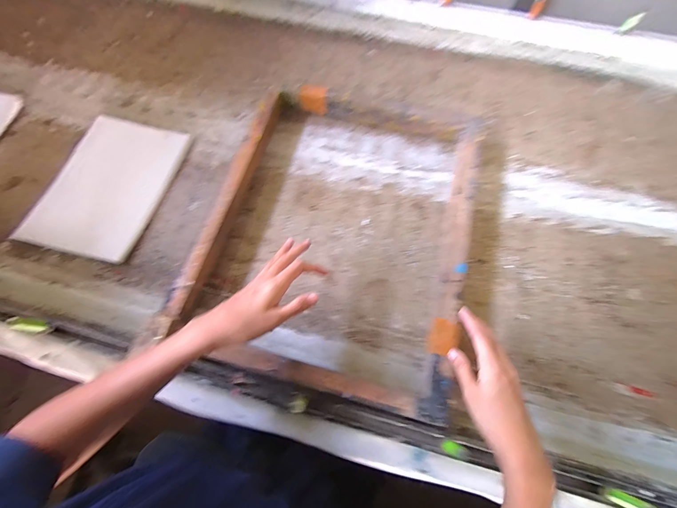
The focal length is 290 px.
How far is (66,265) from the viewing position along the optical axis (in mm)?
484

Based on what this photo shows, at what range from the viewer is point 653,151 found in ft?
1.839

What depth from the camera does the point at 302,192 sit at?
20.81 inches

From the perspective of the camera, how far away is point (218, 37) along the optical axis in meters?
0.670

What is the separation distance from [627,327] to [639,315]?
0.094 ft

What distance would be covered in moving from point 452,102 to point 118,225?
2.219 ft

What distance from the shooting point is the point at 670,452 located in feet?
1.248

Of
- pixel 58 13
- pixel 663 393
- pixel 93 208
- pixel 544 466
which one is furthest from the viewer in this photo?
pixel 58 13

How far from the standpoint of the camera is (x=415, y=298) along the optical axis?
46.1 cm

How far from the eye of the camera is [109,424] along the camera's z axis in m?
0.280

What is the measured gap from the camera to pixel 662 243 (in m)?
0.490

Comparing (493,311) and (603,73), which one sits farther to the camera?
(603,73)

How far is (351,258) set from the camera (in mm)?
489

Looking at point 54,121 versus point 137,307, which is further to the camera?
point 54,121

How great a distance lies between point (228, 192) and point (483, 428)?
0.459 m

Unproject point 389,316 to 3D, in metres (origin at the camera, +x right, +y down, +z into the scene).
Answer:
(0.079, 0.097, 0.453)

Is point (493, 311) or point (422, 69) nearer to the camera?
point (493, 311)

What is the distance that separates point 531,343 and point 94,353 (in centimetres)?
63.3

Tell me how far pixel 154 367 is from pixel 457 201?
1.491ft

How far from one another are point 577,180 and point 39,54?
3.728 ft

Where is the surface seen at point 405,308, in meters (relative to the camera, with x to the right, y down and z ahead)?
(0.105, 0.085, 0.456)

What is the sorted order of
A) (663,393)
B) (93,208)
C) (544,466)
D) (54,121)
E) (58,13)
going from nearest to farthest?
(544,466) → (663,393) → (93,208) → (54,121) → (58,13)

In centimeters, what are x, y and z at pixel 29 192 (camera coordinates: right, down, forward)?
(-57.5, -11.3, 54.5)
